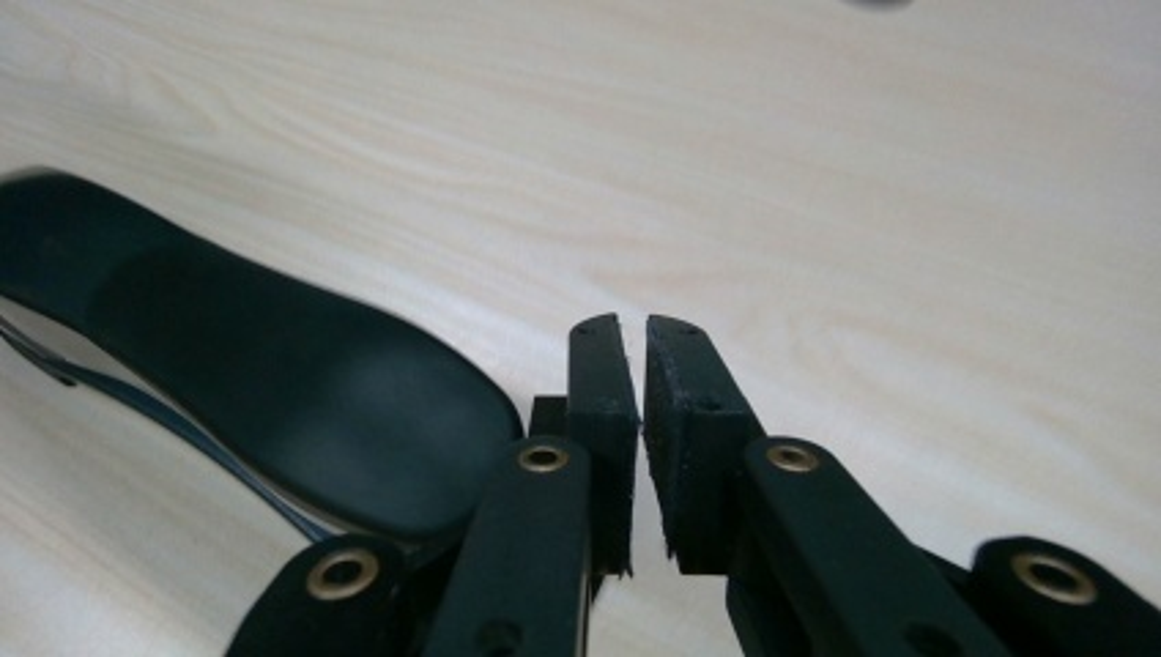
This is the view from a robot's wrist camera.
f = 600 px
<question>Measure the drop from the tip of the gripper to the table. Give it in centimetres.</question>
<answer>~8.7 cm</answer>
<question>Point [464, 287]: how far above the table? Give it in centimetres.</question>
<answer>~0.0 cm</answer>
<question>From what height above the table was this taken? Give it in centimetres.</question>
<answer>~18.4 cm</answer>
